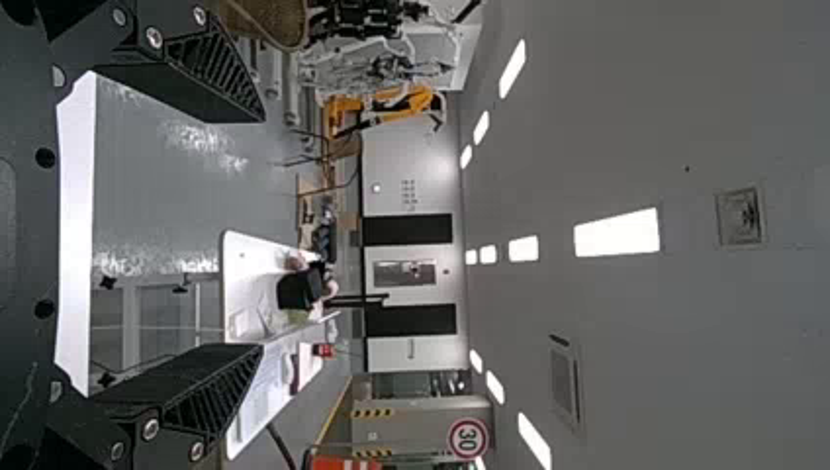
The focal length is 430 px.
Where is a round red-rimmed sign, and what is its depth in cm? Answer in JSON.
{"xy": [468, 439], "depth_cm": 488.9}
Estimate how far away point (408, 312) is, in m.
8.127
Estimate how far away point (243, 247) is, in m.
1.250
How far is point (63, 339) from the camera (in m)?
0.516
